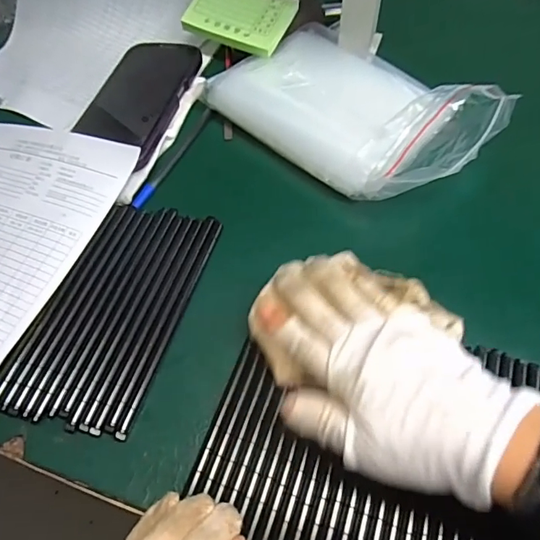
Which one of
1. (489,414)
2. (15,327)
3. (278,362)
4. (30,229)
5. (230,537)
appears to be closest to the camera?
(489,414)

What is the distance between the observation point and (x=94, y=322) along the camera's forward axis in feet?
1.09

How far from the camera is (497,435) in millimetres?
216

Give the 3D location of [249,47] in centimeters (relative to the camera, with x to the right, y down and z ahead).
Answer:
(-2.0, -21.3, 47.4)

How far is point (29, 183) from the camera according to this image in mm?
402

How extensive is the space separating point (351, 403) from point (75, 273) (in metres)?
0.22

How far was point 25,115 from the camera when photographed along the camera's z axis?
0.48 m

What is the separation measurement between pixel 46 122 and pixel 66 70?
0.255 feet

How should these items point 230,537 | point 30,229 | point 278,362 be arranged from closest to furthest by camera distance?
1. point 230,537
2. point 278,362
3. point 30,229

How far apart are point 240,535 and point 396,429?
0.10 metres

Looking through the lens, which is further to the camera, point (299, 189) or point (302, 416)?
point (299, 189)

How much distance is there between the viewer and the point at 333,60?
1.545 feet

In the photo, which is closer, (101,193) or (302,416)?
(302,416)

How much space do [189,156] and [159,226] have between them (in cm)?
8.2

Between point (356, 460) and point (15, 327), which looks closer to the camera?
point (356, 460)

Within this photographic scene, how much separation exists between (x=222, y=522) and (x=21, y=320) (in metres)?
0.20

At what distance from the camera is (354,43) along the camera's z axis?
1.556 ft

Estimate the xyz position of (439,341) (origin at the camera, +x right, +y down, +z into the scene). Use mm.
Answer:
(94, 40, 274)

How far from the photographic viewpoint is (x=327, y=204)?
40.6cm

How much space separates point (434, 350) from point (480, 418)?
0.05 m

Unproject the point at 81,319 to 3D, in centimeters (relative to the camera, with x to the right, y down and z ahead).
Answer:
(-13.1, 3.4, 33.2)

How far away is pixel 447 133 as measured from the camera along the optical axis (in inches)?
17.11

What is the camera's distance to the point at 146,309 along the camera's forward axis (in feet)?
1.12
